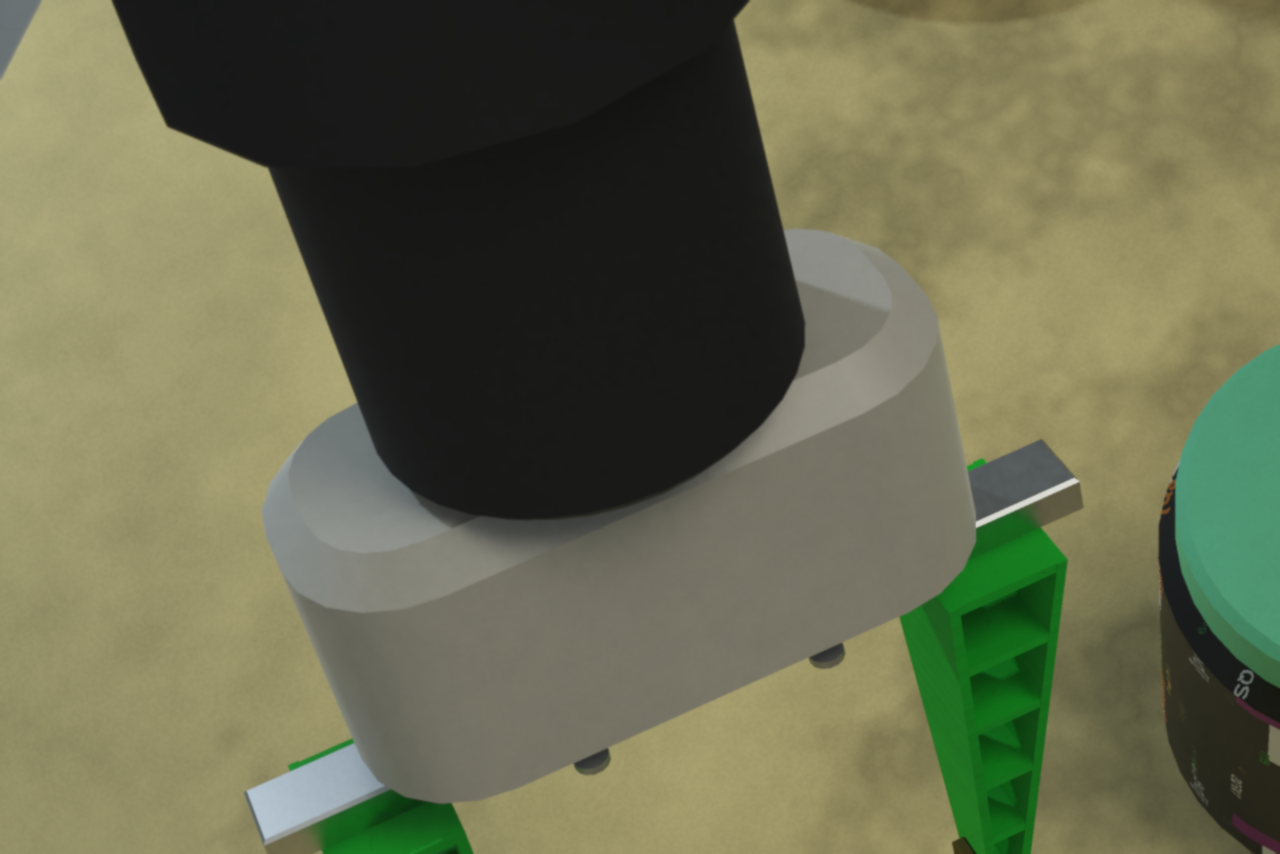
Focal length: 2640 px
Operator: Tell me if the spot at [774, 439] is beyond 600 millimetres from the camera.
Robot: no
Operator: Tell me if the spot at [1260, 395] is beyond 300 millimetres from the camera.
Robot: yes
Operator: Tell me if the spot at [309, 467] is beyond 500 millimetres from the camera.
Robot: no
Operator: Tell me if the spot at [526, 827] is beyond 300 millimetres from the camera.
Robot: yes
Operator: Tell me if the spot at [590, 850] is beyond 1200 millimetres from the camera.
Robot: no
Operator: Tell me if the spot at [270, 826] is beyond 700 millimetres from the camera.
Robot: no
